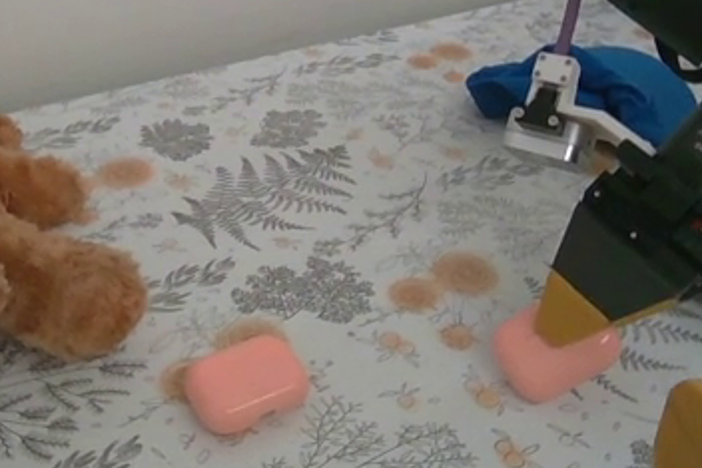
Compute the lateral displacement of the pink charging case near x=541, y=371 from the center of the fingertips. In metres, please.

0.143 metres to the right

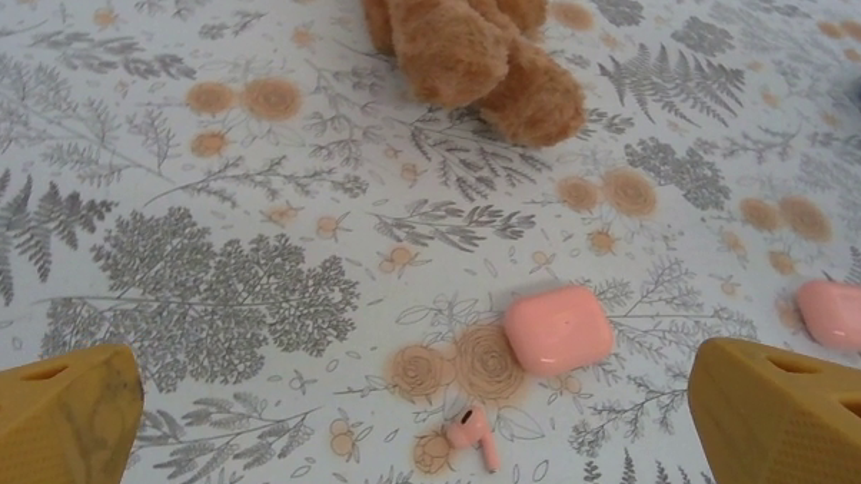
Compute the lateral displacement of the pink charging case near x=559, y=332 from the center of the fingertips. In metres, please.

0.082 metres to the right

